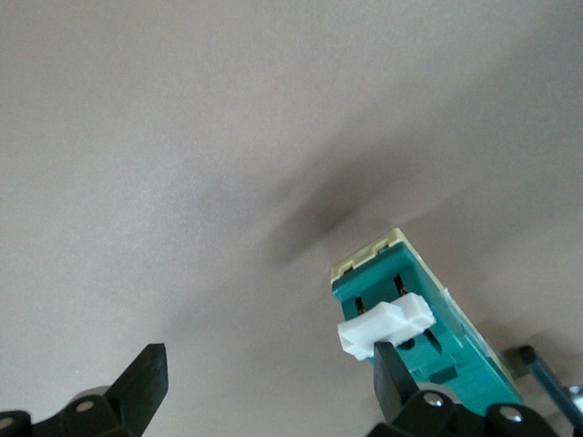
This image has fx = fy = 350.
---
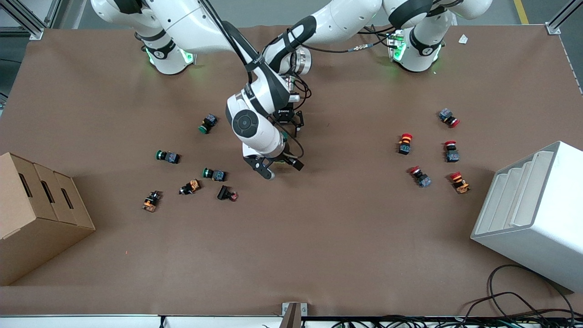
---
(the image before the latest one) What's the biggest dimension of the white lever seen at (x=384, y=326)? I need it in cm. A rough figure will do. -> 4 centimetres
